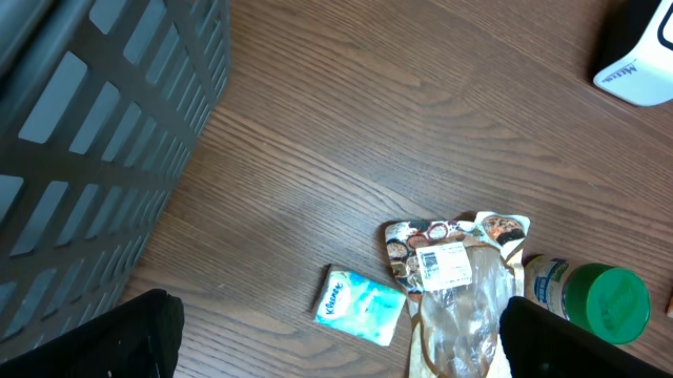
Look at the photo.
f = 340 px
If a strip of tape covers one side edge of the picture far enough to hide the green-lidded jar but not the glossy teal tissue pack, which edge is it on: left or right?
Right
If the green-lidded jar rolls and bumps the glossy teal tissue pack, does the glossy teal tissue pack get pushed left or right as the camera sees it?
Left
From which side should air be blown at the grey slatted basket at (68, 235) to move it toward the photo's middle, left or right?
Left
